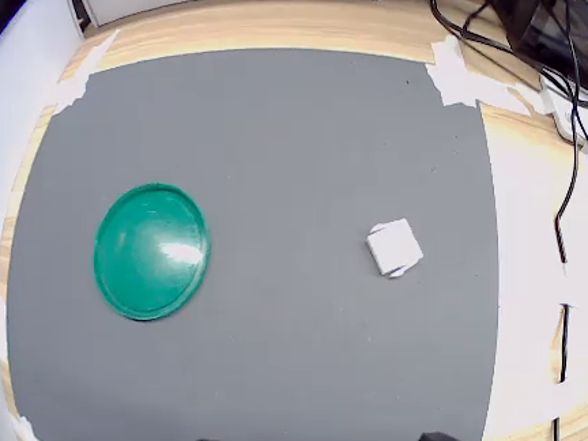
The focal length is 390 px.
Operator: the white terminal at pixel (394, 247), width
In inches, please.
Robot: About 1.0 inches
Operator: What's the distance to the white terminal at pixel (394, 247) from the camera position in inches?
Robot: About 8.4 inches
